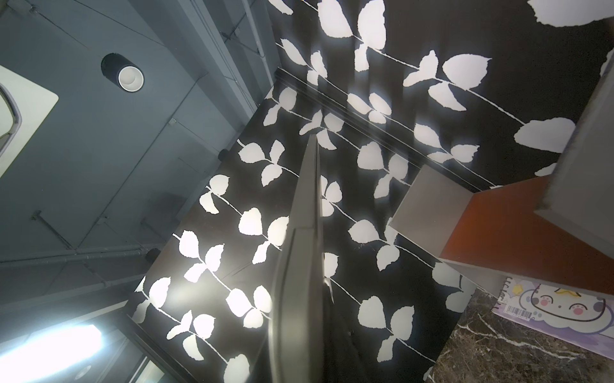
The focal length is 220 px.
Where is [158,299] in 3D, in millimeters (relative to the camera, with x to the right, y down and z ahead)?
(-512, 337, 754)

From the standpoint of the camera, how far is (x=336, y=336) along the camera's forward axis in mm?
73

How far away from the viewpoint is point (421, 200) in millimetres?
443

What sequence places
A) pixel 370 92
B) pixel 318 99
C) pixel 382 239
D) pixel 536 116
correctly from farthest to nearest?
pixel 318 99 > pixel 382 239 > pixel 370 92 > pixel 536 116

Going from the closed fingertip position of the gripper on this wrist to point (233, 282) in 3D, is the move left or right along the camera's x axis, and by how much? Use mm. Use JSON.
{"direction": "left", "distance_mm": 244}

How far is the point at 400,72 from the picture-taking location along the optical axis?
0.499 m

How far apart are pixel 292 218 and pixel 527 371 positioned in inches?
24.81

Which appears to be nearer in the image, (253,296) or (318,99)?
(253,296)

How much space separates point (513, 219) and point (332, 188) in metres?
0.497

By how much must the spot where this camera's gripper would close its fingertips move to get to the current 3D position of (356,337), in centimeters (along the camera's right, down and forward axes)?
(16.9, 37.6, 60.1)

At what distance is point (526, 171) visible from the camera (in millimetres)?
519

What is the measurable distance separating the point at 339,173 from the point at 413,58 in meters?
0.385

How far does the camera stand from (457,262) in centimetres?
37.6

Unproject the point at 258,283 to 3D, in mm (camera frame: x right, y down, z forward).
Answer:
(-157, 276, 737)

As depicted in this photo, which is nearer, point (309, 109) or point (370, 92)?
point (370, 92)

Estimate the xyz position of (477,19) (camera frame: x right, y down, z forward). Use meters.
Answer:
(0.268, -0.255, 0.332)

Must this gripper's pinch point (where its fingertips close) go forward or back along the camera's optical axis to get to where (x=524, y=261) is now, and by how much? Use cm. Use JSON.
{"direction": "forward", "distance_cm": 16.4}

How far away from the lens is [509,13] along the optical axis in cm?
30.5

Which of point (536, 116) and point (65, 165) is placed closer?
point (536, 116)

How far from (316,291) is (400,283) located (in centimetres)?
74.9

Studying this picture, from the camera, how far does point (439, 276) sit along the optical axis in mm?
704

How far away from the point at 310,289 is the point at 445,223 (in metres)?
0.461

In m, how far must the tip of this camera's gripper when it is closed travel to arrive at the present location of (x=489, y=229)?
0.387

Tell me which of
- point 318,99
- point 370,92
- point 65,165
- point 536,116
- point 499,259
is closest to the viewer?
point 499,259

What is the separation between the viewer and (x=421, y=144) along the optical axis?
0.681 meters

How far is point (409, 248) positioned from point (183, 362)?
84.2 cm

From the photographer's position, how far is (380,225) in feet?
2.415
